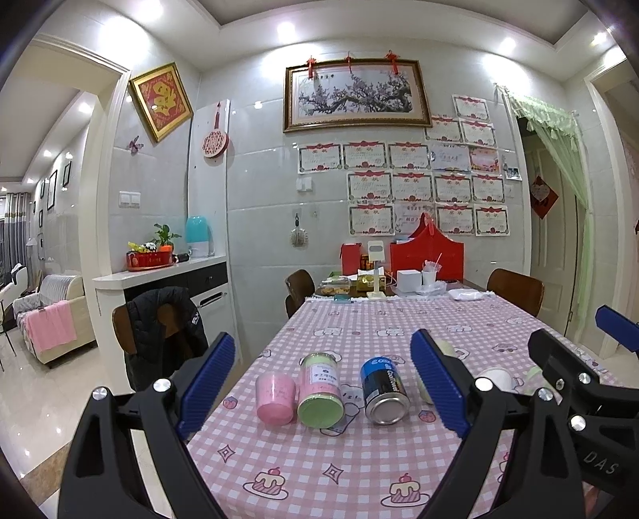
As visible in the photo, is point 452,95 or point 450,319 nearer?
point 450,319

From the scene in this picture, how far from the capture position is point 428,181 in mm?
1343

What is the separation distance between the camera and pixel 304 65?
1328mm

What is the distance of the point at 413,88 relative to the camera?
4.065ft

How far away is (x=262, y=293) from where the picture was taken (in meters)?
1.620

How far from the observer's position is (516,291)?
0.853 metres

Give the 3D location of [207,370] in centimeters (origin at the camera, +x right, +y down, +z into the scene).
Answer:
(-4.5, 4.1, 8.5)

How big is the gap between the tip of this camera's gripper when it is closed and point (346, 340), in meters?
0.510

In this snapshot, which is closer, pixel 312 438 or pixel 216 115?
pixel 312 438

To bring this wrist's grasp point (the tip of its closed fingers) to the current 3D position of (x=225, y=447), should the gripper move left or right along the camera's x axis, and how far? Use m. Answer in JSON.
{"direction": "left", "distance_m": 0.132}

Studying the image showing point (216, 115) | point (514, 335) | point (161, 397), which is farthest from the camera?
point (216, 115)

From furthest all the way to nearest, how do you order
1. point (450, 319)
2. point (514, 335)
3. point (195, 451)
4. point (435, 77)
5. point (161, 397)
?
point (435, 77)
point (450, 319)
point (514, 335)
point (195, 451)
point (161, 397)

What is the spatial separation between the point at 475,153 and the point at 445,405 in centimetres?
171.2

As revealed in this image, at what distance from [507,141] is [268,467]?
2.009 meters

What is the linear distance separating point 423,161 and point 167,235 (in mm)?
1623

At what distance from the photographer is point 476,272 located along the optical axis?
1.362 meters

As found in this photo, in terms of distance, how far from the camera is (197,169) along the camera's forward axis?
1.550 meters

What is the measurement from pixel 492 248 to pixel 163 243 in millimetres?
2070

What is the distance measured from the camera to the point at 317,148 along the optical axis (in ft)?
4.694

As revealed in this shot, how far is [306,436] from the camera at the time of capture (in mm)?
290

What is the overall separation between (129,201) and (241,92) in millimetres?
1140

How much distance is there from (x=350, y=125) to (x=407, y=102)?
431 millimetres

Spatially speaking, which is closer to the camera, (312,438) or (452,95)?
(312,438)

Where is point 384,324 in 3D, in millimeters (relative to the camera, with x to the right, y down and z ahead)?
(188, 173, 704)

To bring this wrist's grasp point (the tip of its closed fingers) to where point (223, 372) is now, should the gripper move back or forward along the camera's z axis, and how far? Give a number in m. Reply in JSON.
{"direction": "back", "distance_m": 0.033}

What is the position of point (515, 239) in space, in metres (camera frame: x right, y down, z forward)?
(1.313, -0.185, 1.276)

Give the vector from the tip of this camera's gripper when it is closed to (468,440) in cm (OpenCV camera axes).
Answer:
(4.2, 1.5, -8.3)
